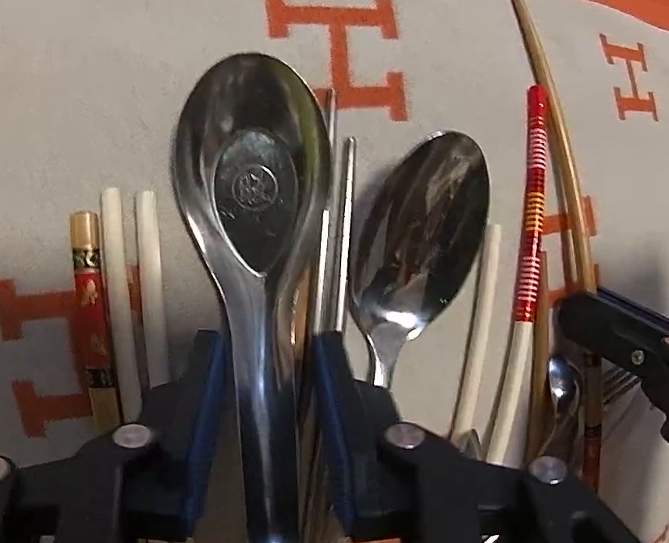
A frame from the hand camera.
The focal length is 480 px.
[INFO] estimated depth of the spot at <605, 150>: 18.9 cm
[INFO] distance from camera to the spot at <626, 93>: 19.9 cm
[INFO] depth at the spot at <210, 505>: 12.7 cm
